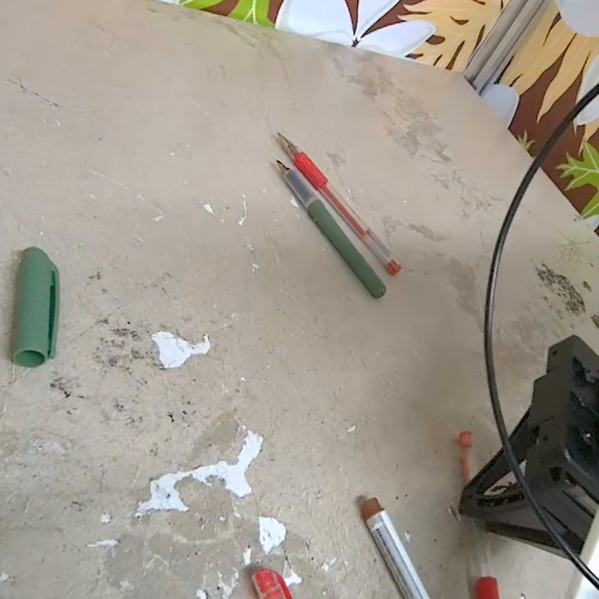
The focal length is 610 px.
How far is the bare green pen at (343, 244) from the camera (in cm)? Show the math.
Physical size ~ 12.0 cm
Endpoints: (281, 161), (382, 296)
Size in the image = sqrt((382 - 281)**2 + (296 - 161)**2) = 169 px
Depth = focal length * physical size / size in the image = 610 * 12.0 / 169 = 43.3 cm
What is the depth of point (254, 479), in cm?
28.5
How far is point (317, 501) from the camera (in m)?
0.294
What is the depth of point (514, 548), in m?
0.340
